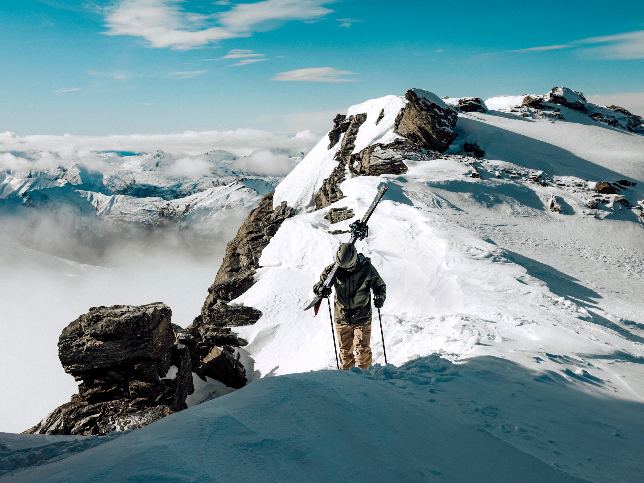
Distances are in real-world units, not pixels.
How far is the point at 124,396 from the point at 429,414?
442 inches

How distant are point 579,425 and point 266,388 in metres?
3.58

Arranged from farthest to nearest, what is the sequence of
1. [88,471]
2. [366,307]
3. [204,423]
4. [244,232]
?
1. [244,232]
2. [366,307]
3. [204,423]
4. [88,471]

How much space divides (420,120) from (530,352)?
931 inches

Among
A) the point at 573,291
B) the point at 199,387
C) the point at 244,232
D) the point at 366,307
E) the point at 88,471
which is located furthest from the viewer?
the point at 244,232

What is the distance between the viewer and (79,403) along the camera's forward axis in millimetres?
11274

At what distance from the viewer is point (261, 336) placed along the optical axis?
14.4 meters

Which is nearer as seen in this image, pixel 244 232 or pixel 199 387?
pixel 199 387

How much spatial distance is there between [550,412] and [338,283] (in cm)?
416

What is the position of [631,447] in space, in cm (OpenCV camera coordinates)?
(315, 210, 361)

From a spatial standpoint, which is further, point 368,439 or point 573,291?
point 573,291

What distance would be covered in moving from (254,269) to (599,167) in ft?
78.7

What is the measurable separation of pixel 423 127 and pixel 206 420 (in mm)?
26789

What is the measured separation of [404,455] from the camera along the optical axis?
3130mm

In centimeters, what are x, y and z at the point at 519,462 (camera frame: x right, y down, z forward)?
(179, 200, 321)

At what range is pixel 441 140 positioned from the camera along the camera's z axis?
87.1ft

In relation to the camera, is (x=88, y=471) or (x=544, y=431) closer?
(x=88, y=471)

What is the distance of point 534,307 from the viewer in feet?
30.5

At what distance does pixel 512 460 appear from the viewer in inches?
128

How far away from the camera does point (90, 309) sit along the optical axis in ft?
41.3

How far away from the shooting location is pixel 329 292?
769 centimetres

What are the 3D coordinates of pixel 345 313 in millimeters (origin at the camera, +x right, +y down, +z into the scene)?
(503, 1512, 7503)

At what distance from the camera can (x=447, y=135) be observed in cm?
2702
